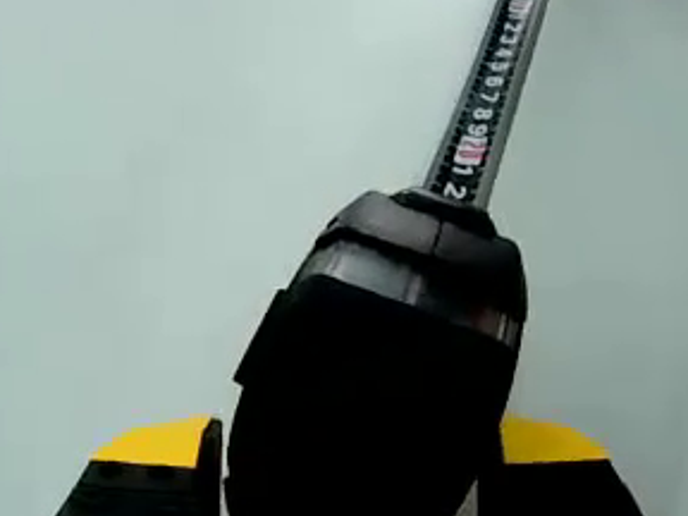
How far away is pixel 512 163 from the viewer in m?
0.199

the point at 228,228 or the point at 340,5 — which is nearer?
the point at 228,228

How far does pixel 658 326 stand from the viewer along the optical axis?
0.172 metres

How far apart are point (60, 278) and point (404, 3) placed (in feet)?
0.686

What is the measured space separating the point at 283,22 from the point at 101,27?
0.328 ft

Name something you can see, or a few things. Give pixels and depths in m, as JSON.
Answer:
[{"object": "black tape measure case", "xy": [381, 366], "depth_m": 0.075}]

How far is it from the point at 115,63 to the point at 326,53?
4.08 inches

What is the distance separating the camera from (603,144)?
0.672 ft

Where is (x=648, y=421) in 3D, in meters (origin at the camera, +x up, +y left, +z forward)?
(-0.066, -0.112, 0.158)

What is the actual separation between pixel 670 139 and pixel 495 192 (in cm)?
10.7

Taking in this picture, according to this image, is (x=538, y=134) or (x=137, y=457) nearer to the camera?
(x=137, y=457)

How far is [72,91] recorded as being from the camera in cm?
20.7

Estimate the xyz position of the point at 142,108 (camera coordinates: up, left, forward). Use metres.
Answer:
(0.063, 0.090, 0.204)

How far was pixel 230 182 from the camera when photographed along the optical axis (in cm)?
19.1

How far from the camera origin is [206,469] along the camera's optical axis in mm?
93

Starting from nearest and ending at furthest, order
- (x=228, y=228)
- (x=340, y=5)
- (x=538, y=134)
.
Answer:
1. (x=228, y=228)
2. (x=538, y=134)
3. (x=340, y=5)

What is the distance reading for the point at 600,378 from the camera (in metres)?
0.165

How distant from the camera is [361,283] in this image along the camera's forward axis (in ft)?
0.248
